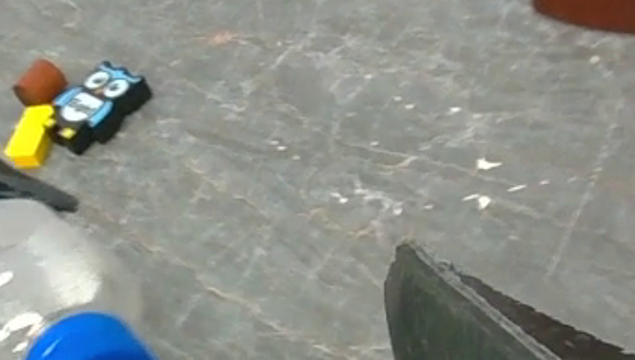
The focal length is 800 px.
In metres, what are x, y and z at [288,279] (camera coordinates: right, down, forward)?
(-0.016, 0.051, 0.414)

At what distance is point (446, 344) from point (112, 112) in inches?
17.39

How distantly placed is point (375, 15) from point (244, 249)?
0.20 m

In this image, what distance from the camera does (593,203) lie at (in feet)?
1.32

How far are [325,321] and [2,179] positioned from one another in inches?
7.24

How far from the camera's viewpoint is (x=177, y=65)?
0.57 metres

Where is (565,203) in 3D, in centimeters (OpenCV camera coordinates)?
(11.5, 1.1, 40.5)

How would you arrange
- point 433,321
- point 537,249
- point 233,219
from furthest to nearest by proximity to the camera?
point 233,219
point 537,249
point 433,321

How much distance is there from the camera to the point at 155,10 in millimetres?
626

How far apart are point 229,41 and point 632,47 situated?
0.26 meters

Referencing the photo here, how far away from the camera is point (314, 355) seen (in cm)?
38.0

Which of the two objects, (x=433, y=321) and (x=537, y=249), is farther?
(x=537, y=249)

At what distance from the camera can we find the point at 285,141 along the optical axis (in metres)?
0.48

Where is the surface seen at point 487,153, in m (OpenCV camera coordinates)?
(0.086, -0.014, 0.437)

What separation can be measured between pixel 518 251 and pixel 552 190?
0.04 metres

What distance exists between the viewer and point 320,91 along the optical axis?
1.659 ft

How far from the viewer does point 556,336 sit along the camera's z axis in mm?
103

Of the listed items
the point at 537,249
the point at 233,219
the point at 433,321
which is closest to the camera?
the point at 433,321

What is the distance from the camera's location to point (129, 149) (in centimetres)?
51.8

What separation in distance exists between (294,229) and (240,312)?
0.06 metres

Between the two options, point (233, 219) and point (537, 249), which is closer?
point (537, 249)

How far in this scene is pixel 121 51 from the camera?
0.60 m
